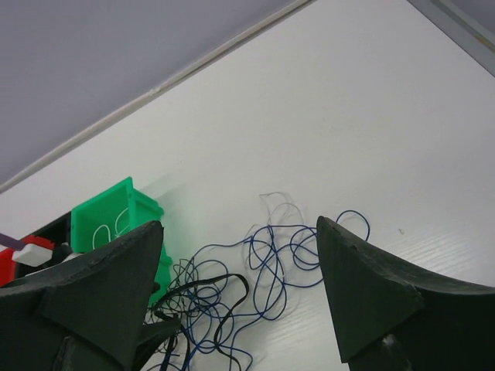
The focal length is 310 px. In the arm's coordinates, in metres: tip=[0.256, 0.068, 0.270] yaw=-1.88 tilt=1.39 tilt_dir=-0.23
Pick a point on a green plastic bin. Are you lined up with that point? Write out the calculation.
Green plastic bin: at (121, 208)
Spot straight below the gripper: (336, 299)
Error right in the picture ~ -0.313 m
Error up in the picture ~ 0.155 m
Picture right, in the arm's axes = (cos(yaw), sin(yaw)) = (cos(-1.88), sin(-1.88)) = (-0.304, -0.953)
Picture up, in the arm's axes = (-sin(yaw), cos(yaw)) = (0.953, -0.304)
Move = error right * picture right + error up * picture up = -0.313 * (-0.304, -0.953) + 0.155 * (0.953, -0.304) = (0.243, 0.251) m
Target = tip + move = (0.256, 0.068) + (0.243, 0.251) = (0.499, 0.319) m
Length of the move = sqrt(0.243**2 + 0.251**2) = 0.349 m
Lined up (within 0.02 m)? 0.349 >= 0.02, so no
